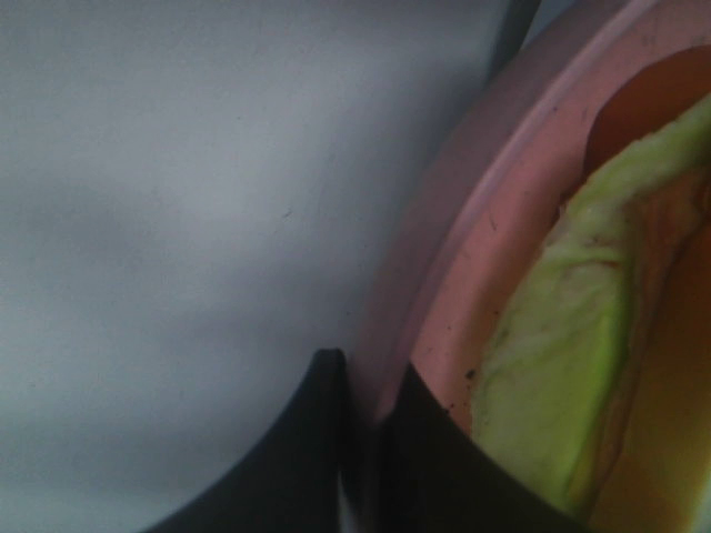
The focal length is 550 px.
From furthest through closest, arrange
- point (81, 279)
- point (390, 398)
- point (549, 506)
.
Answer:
point (81, 279) → point (390, 398) → point (549, 506)

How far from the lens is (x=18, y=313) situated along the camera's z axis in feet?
0.574

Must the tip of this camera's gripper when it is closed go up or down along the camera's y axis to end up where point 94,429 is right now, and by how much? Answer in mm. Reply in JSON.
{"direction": "down", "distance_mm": 33}

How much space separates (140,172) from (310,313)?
3.35 inches

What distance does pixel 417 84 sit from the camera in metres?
0.221

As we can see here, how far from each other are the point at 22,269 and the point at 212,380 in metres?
0.076

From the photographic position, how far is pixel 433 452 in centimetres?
7.8

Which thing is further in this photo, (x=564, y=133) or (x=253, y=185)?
(x=253, y=185)

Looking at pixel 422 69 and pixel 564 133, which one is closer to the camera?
pixel 564 133

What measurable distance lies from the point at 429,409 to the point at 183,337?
0.134m

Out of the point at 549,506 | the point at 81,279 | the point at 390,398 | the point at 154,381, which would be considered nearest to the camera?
the point at 549,506

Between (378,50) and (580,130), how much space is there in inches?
4.66

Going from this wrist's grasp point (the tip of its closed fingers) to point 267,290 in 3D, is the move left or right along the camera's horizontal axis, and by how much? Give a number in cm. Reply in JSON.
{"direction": "left", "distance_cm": 3.4}

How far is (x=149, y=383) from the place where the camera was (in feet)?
0.658

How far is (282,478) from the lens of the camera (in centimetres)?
7.1

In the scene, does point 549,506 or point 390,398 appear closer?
point 549,506

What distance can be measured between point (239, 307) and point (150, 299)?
3.2 cm

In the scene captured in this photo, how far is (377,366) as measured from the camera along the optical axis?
95mm

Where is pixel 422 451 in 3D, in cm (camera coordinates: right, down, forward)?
(0.9, 2.9, 7.8)

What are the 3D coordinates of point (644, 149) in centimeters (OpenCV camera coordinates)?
(5.5, -1.8, 10.7)

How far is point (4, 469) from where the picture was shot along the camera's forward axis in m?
0.185

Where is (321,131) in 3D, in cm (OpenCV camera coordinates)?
(-1.2, -4.2, 20.7)

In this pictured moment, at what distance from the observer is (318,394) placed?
0.308 ft

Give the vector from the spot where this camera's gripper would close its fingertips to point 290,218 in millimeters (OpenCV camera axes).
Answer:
(-25, -42, 90)

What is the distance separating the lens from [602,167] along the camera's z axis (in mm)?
108

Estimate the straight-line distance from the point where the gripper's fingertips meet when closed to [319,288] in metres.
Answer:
0.106

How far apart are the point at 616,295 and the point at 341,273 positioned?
13.1 centimetres
